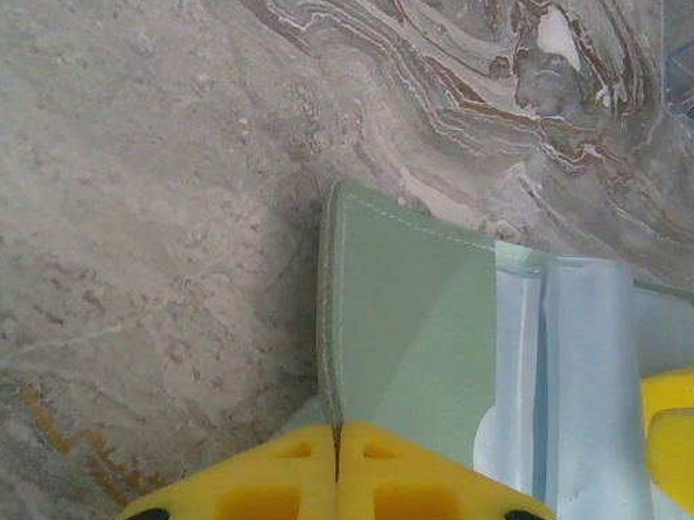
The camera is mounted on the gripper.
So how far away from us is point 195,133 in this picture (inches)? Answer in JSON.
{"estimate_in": 3.8}
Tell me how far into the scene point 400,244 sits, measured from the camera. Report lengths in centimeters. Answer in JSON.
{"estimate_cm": 11.9}
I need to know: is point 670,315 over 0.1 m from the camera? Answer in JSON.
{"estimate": true}
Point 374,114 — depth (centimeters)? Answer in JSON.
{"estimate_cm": 12.2}
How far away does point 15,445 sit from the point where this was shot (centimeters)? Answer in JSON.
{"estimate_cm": 7.7}
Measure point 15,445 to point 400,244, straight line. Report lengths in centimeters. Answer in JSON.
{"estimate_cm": 8.0}
